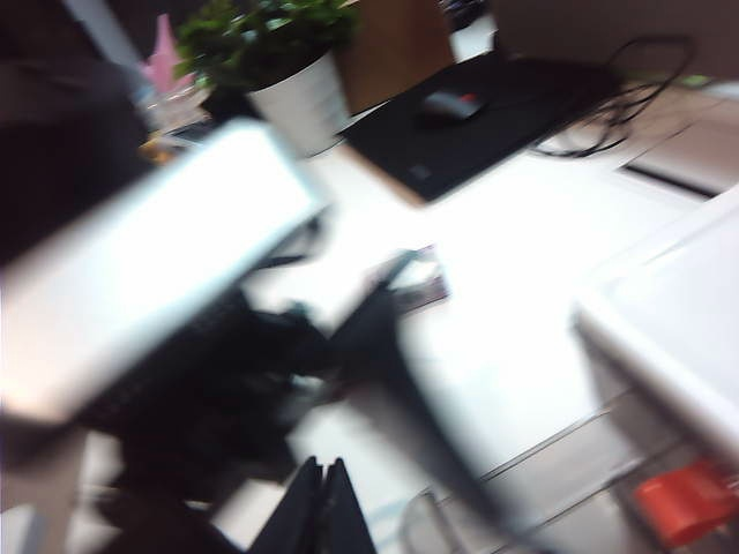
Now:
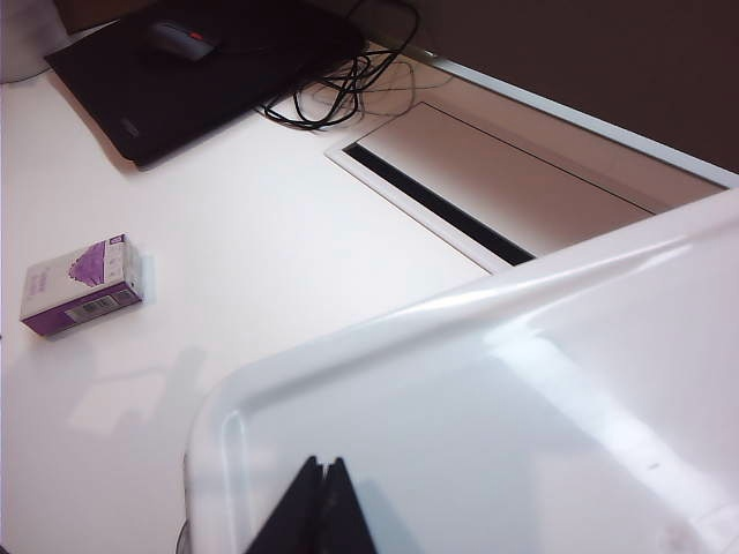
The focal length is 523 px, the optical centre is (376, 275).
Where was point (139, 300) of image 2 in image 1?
[444, 296]
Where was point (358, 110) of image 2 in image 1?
[627, 136]
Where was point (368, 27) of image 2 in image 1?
[629, 69]
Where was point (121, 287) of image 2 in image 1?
[436, 282]
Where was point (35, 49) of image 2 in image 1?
[327, 129]
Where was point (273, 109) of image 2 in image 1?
[542, 145]
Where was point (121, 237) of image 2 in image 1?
[431, 246]
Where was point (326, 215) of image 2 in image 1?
[611, 222]
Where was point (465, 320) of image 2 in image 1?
out of view
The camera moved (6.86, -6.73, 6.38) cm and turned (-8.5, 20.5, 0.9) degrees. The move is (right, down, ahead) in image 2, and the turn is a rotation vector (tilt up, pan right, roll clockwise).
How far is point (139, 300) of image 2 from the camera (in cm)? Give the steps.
Same point in image 1: (444, 296)
Lens distortion: small
Corrected for the turn = (444, 296) rotated by (8.5, -20.5, -0.9) degrees = (254, 217)
Disparity in x = 254 − 139 = 115 px
Pixels from centre = 254 − 376 = -122 px
Depth = (focal length × move right − pixels from centre × move ahead) / disparity = (523 × 6.86 − (-122) × 6.38) / 115 = (3587.78 − (-778.36)) / 115 = 4366.14 / 115 = 38.0 cm
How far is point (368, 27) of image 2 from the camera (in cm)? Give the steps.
Same point in image 1: (629, 69)
Lens distortion: small
Corrected for the turn = (629, 69) rotated by (8.5, -20.5, -0.9) degrees = (430, -3)
Disparity in x = 430 − 368 = 62 px
Pixels from centre = 430 − 376 = 54 px
Depth = (focal length × move right − pixels from centre × move ahead) / disparity = (523 × 6.86 − 54 × 6.38) / 62 = (3587.78 − 344.52) / 62 = 3243.26 / 62 = 52.3 cm
